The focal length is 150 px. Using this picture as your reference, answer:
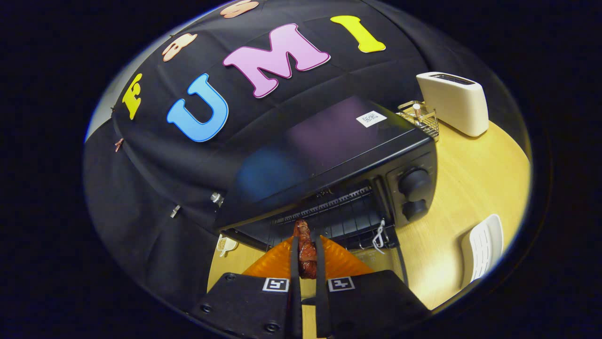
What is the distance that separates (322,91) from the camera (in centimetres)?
50.2

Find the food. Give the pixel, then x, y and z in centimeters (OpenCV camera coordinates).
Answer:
[305, 249], at (0.0, 6.8, 11.0)

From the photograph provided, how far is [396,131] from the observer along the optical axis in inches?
5.13

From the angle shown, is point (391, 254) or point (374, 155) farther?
point (391, 254)

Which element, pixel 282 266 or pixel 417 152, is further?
pixel 417 152

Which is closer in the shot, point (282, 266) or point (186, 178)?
point (282, 266)

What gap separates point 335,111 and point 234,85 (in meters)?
0.476

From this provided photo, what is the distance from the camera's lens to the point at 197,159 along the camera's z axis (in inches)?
25.16

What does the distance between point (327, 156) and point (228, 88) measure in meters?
0.584

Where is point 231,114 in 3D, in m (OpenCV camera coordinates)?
(-0.309, -0.292, 0.542)

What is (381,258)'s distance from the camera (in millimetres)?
201

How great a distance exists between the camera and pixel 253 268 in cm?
7.9

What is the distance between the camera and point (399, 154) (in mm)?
111

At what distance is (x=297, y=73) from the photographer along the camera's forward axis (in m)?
0.452

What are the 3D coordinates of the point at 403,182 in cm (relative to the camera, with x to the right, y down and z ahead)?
(9.4, 0.8, 12.7)

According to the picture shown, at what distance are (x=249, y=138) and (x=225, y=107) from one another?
0.648ft

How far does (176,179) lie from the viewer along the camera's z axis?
65.9 cm

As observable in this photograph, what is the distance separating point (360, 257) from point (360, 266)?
0.608 ft
